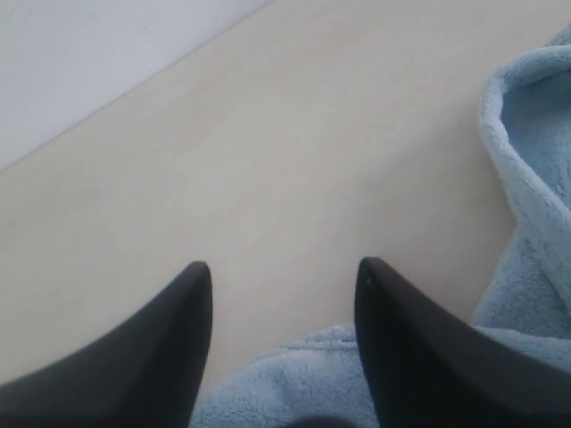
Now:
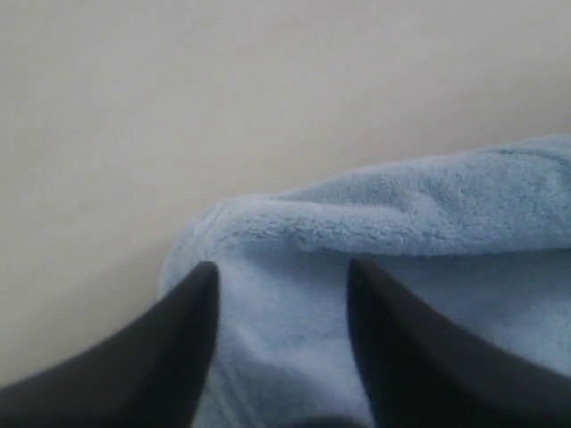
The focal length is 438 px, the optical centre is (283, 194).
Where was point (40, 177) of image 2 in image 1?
[165, 271]
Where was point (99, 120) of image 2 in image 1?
[202, 230]
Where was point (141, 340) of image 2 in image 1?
on the gripper
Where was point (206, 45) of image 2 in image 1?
[273, 170]
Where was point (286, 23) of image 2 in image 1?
[331, 147]
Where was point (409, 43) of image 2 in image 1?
[427, 155]
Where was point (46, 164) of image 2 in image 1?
[170, 261]
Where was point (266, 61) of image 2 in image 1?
[313, 179]
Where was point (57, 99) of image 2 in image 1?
[180, 215]
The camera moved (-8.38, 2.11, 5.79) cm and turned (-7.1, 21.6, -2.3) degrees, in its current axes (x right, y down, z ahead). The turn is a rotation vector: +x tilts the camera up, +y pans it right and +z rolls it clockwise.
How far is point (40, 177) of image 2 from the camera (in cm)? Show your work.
Same point in image 1: (165, 271)
Lens distortion: small
Without the rotation = (165, 271) rotated by (7.1, -21.6, 2.3) degrees = (-42, 216)
Parallax in x = -42 - 40 = -82 px
Pixels from centre = -42 - 283 = -325 px
Depth = (focal length * move right - pixels from centre * move ahead) / parallax = (438 * (-8.38) - (-325) * 5.79) / (-82) = (-3670.44 - (-1881.75)) / (-82) = -1788.69 / (-82) = 21.8 cm
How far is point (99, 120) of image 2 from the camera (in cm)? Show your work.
Same point in image 1: (202, 230)
Lens distortion: small
Without the rotation = (202, 230) rotated by (7.1, -21.6, 2.3) degrees = (8, 169)
Parallax in x = 8 - 99 = -91 px
Pixels from centre = 8 - 283 = -275 px
Depth = (focal length * move right - pixels from centre * move ahead) / parallax = (438 * (-8.38) - (-275) * 5.79) / (-91) = (-3670.44 - (-1592.25)) / (-91) = -2078.19 / (-91) = 22.8 cm
